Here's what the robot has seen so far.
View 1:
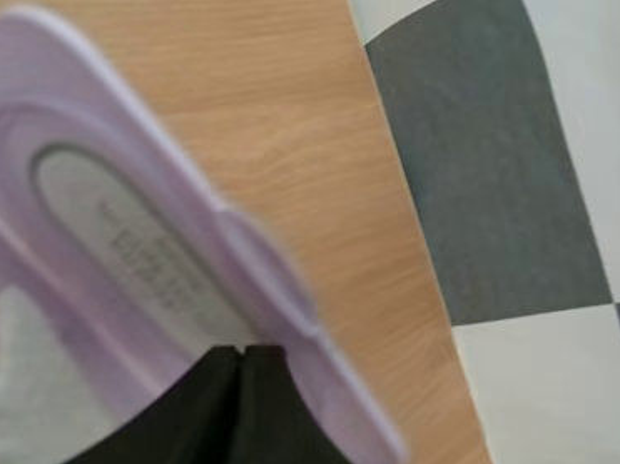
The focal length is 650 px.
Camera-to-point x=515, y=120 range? Around 0.293 meters.
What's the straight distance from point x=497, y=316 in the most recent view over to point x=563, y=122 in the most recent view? Around 0.099 meters.
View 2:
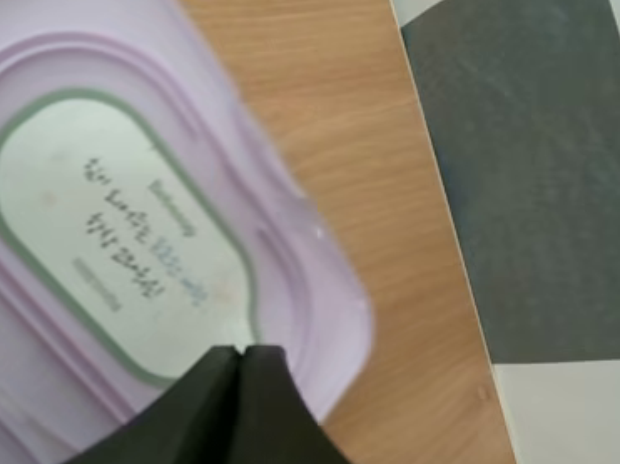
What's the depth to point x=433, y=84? Around 0.280 meters.
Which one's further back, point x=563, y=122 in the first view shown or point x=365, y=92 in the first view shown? Point x=365, y=92 in the first view shown.
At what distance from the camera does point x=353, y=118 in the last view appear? Around 0.262 meters.
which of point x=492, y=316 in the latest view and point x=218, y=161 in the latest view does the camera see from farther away Point x=492, y=316 in the latest view.
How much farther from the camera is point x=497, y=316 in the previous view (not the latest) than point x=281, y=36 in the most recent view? 0.070 meters.
